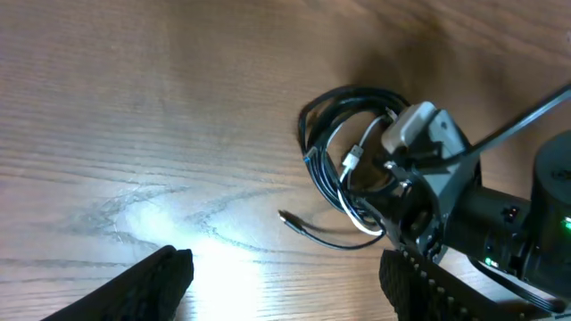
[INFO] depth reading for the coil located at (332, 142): 31 cm.
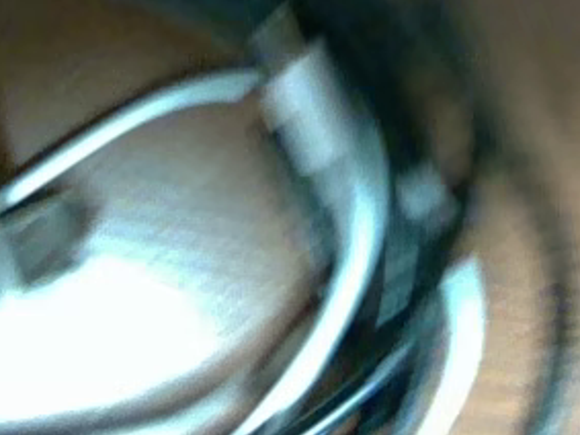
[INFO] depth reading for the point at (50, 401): 13 cm.
